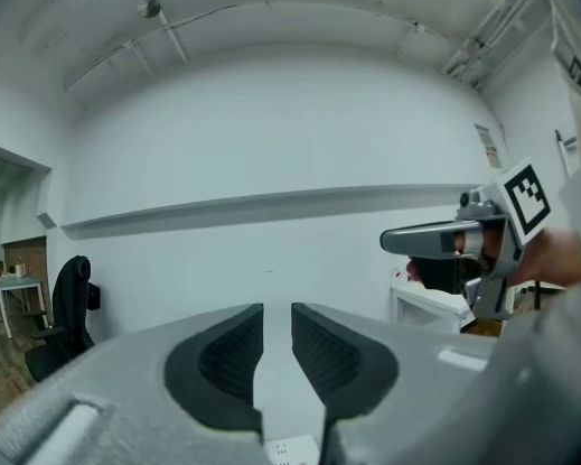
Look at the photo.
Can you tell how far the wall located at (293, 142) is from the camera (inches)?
41.6 in

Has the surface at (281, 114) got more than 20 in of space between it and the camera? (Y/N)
Y

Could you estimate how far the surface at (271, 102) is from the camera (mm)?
1075 mm

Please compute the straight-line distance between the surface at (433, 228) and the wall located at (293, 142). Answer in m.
1.103 m

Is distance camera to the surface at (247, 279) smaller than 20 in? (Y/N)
N

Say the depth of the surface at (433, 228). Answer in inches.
5.5 in

